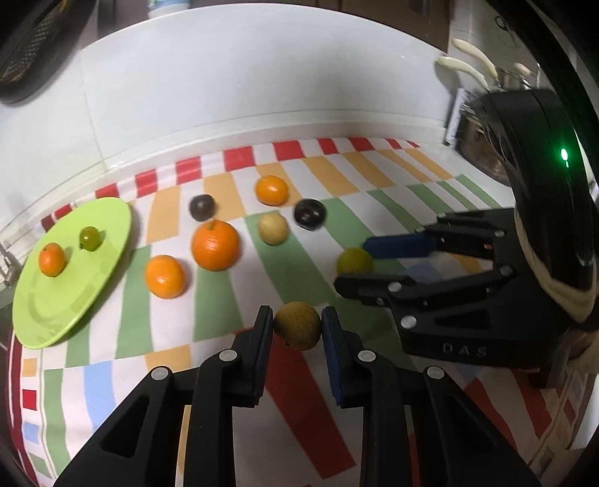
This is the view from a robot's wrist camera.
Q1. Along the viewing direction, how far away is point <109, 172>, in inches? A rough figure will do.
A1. approx. 9 inches

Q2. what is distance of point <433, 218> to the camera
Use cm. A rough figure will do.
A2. approx. 23 centimeters

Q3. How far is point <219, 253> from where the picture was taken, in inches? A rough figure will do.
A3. approx. 6 inches

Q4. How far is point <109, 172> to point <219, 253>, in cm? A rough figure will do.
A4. approx. 25 centimeters

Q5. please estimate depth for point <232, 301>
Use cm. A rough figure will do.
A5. approx. 16 centimeters

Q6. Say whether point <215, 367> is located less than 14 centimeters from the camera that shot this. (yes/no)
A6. yes

